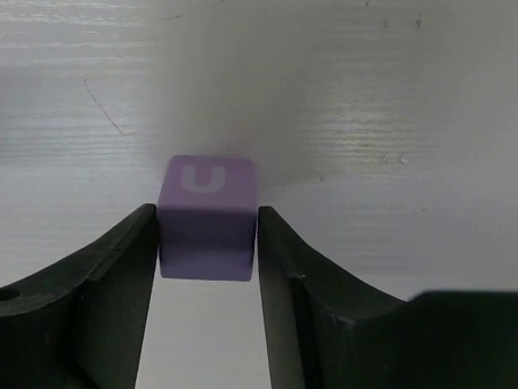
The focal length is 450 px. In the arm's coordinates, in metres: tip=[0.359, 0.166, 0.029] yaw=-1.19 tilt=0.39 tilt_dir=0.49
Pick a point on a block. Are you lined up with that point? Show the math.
Block: at (207, 202)
Spot straight below the gripper: (205, 216)
Error right in the picture ≈ 0.001 m
Error up in the picture ≈ 0.014 m
Picture right, in the arm's axes = (cos(yaw), sin(yaw)) = (cos(-1.19), sin(-1.19)) = (0.372, -0.928)
Picture up, in the arm's axes = (-sin(yaw), cos(yaw)) = (0.928, 0.372)
Move = error right × picture right + error up × picture up = 0.001 × (0.372, -0.928) + 0.014 × (0.928, 0.372) = (0.013, 0.004) m
Target = tip + move = (0.359, 0.166) + (0.013, 0.004) = (0.372, 0.170) m
Distance to move = √(0.013² + 0.004²) = 0.014 m
Lined up (within 0.02 m)? 0.014 < 0.02, so yes
